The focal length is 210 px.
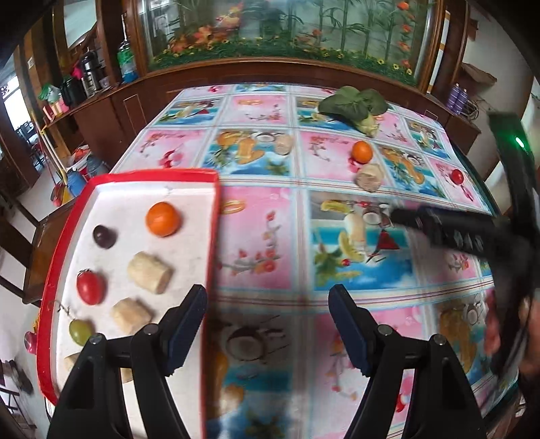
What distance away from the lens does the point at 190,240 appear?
0.20 meters

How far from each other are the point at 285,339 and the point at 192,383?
88 millimetres

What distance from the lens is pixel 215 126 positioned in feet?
1.08

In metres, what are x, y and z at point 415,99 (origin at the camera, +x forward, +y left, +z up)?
(0.856, -0.944, 0.846)

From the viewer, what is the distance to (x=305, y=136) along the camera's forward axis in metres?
0.32

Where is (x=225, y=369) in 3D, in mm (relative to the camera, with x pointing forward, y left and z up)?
(140, 34, -111)

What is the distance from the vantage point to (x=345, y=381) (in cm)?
13.3

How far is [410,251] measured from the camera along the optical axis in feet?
0.66

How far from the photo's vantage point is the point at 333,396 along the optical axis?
0.13 metres

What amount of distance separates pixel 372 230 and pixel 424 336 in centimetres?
13.6

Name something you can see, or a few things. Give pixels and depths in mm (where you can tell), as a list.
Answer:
- dark plum [104, 236]: 172 mm
- red tomato [89, 287]
- red-rimmed white tray [135, 189]: 228 mm
- small tomato [457, 176]
- leafy green vegetable [354, 103]: 308 mm
- fruit-print tablecloth [263, 236]: 210 mm

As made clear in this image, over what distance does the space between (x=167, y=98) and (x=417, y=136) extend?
1.30 metres

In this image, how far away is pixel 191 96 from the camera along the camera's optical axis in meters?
0.41

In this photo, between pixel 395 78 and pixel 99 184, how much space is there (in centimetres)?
147.5

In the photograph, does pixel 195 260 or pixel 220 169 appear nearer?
pixel 195 260

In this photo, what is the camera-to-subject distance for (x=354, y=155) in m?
0.27

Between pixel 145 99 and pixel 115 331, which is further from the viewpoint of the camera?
pixel 145 99

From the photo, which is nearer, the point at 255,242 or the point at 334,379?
the point at 334,379
